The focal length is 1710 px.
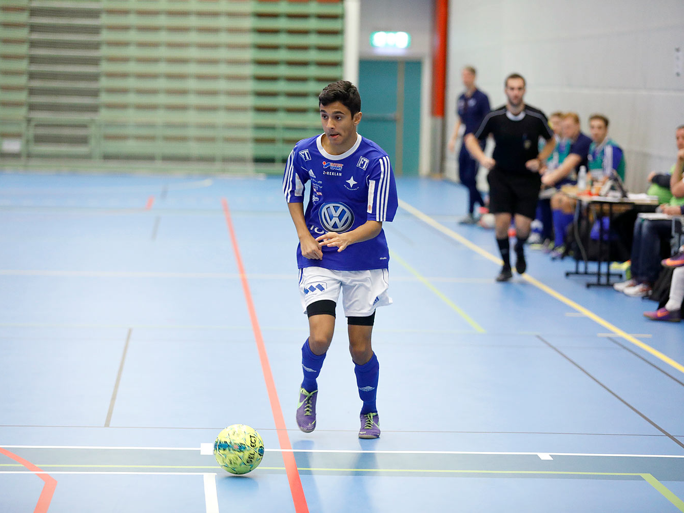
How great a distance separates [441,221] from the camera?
90.0ft

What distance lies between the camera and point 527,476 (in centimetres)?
851

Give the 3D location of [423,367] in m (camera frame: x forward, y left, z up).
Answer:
(12.24, -0.58, -0.79)

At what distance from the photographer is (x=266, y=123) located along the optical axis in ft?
134

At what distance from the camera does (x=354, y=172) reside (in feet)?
28.2

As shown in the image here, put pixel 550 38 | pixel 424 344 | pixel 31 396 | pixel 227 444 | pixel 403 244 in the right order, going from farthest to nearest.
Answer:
pixel 550 38 → pixel 403 244 → pixel 424 344 → pixel 31 396 → pixel 227 444

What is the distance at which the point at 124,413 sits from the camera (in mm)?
9911

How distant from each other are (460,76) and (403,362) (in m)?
27.6

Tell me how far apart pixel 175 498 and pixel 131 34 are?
33406 millimetres

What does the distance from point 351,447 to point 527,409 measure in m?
1.81

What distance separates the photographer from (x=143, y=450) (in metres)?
8.83

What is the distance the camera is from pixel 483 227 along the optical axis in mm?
26286

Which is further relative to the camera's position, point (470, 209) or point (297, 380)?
point (470, 209)

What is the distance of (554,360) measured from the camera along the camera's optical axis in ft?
41.7

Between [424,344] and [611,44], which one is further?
[611,44]

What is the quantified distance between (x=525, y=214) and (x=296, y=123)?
2309cm

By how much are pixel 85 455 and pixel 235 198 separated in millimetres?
23047

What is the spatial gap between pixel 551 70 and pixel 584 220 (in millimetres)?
8532

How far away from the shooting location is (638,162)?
2231 centimetres

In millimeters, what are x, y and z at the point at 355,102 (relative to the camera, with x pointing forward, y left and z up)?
(8453, -66, 759)

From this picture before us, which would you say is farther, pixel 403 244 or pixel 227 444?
pixel 403 244

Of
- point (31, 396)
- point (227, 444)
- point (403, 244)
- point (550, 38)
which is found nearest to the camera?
point (227, 444)

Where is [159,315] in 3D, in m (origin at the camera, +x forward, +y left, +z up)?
(14.55, 1.55, -0.50)
